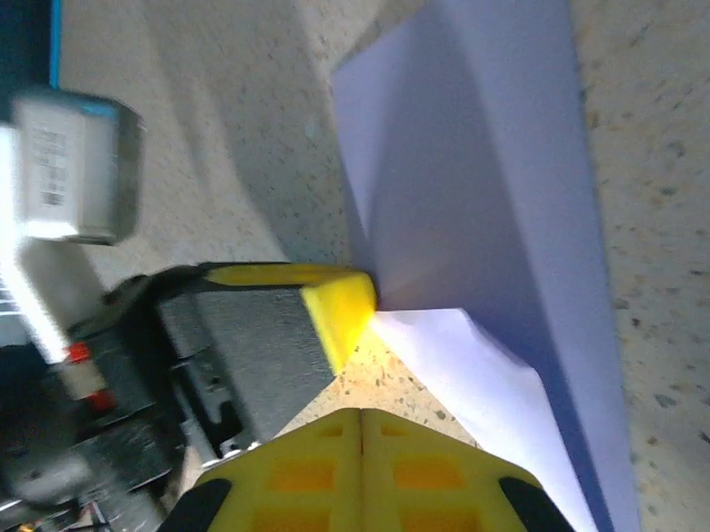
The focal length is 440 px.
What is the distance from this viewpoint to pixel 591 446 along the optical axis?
0.125m

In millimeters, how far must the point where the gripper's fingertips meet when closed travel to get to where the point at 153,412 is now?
62

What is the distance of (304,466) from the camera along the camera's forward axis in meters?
0.071

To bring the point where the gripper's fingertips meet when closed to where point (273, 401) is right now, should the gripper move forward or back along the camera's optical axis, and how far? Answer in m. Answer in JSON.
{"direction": "forward", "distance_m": 0.054}

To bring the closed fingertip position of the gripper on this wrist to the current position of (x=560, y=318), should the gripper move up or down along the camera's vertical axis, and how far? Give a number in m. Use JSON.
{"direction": "up", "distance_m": 0.020}

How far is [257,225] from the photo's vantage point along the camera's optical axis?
0.234 m

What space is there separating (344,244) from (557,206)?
9.0 cm

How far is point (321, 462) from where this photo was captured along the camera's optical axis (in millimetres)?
71

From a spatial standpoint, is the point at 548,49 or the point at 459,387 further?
the point at 459,387

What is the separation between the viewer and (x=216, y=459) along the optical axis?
0.149m

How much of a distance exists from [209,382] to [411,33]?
5.76 inches

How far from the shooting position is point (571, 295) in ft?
0.419

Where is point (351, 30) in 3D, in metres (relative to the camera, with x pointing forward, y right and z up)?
(0.184, -0.002, 0.102)

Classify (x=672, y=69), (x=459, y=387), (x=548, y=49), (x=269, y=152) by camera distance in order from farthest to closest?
1. (x=269, y=152)
2. (x=459, y=387)
3. (x=548, y=49)
4. (x=672, y=69)

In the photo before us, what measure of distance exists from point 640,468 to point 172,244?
28.9 cm

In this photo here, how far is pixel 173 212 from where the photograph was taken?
30.3 cm

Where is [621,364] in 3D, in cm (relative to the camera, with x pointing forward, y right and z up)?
(11.9, 7.4, -2.6)

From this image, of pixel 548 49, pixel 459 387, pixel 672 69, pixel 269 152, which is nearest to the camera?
pixel 672 69

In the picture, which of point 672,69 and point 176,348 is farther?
point 176,348

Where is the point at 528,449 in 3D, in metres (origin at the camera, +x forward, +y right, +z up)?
(0.138, 0.055, -0.057)

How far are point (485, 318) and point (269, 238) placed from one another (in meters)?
0.125

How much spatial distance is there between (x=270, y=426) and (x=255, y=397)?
1.2 centimetres

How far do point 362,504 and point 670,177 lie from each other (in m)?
0.111

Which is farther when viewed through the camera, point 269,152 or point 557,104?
point 269,152

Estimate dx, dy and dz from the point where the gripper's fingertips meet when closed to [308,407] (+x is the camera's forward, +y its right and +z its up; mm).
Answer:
(118, -25, -32)

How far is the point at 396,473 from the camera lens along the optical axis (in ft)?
0.227

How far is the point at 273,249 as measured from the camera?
225mm
